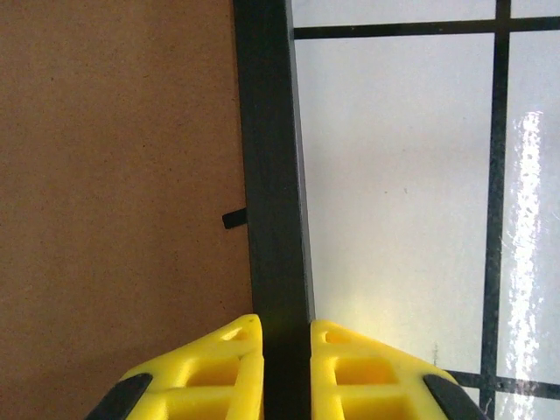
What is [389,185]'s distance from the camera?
10.1cm

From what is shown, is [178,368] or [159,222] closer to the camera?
[178,368]

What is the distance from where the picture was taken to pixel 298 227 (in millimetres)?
90

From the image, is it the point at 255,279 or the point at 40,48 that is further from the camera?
the point at 40,48

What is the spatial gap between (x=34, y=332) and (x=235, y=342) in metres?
0.08

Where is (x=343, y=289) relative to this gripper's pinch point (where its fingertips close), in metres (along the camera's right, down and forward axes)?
(0.018, -0.011, 0.008)

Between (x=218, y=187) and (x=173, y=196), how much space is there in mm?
15

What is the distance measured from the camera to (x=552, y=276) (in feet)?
0.30

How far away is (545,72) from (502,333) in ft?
0.24

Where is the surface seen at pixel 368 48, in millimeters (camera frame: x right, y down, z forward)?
(27, -49, 104)

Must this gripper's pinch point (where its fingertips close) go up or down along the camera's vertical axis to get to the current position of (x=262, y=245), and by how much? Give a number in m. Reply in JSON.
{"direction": "up", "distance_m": 0.025}

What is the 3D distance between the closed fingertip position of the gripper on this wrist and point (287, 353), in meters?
0.006

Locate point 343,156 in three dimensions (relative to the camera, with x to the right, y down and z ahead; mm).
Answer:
(19, -17, 104)

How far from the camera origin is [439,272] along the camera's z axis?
9.8cm

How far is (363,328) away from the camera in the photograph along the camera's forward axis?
0.330ft

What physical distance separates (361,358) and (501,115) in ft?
0.26

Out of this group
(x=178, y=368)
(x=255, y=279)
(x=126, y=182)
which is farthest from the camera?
(x=126, y=182)

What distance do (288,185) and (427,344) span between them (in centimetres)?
6.0

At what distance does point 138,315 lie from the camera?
0.11 m

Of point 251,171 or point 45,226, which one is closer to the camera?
point 251,171

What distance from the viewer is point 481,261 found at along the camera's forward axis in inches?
3.77

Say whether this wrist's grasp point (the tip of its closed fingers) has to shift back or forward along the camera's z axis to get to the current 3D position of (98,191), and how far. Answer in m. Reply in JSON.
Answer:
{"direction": "forward", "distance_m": 0.021}

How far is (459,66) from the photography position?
9.9cm

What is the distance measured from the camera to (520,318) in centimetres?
9.3

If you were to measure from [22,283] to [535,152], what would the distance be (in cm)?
16.5

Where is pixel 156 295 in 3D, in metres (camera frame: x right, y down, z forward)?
(-0.039, 0.026, 0.109)

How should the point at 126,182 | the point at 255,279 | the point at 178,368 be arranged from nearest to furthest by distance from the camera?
the point at 178,368 < the point at 255,279 < the point at 126,182
